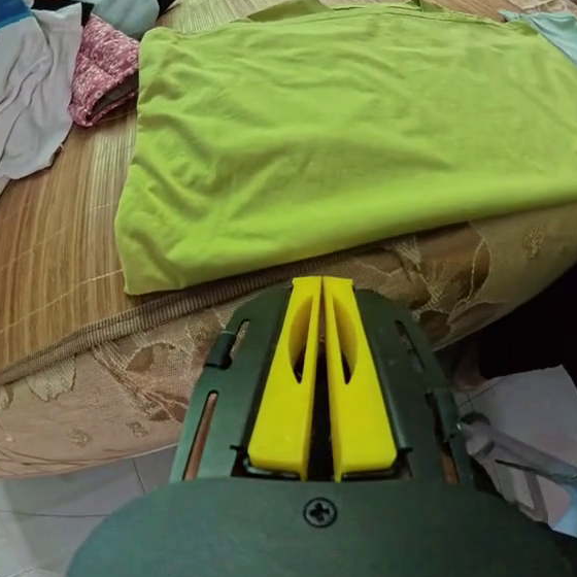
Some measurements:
> quick check: the point at (307,63) or the point at (553,197) closer to cam?
point at (553,197)
> Guess how far the point at (442,54) is from the lens. Answer in cm. Digits only.
27.7
> what's the gap in depth from the point at (217,450) to the point at (352,28)
Answer in cm. Digits only.
24.0
> Check which of the point at (524,99) and the point at (449,191) is farther from the camera.
point at (524,99)
> Work out how far the point at (442,54) is from the point at (524,99). Answer in cm. Digits only.
12.9
> Roughly how far is the point at (307,63) from the point at (352,28) in the actual scene (cm)? Digits only.
13.2
